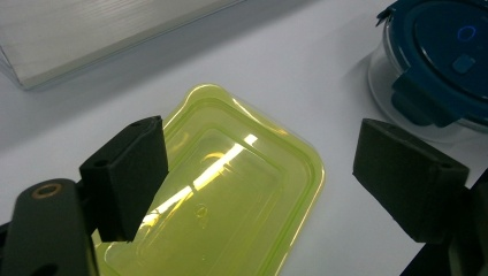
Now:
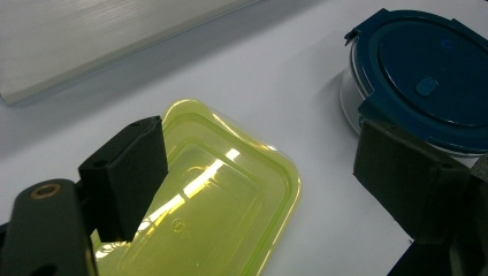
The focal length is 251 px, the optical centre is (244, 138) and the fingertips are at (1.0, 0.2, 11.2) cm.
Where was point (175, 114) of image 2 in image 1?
[194, 99]
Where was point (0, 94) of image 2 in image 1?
[18, 78]
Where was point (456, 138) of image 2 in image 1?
out of view
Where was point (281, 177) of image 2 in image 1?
[303, 163]
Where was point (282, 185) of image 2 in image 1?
[304, 171]
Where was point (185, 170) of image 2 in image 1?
[205, 156]
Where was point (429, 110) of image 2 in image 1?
[465, 87]
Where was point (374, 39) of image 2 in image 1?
[409, 18]
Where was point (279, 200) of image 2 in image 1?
[301, 186]
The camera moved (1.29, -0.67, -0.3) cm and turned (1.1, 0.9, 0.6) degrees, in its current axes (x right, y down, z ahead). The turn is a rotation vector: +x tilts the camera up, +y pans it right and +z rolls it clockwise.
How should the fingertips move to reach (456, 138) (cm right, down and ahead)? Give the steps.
Match in image 1: out of view, so can't triangulate
Estimated depth ~ 17.8 cm
Right of the camera ~ 15.3 cm
Down from the camera ~ 0.0 cm
Offset = (right, down, depth) - fingertips = (15.3, 0.0, 17.8) - (1.0, 0.2, 11.2) = (14.3, -0.2, 6.6) cm
Between the fingers? no
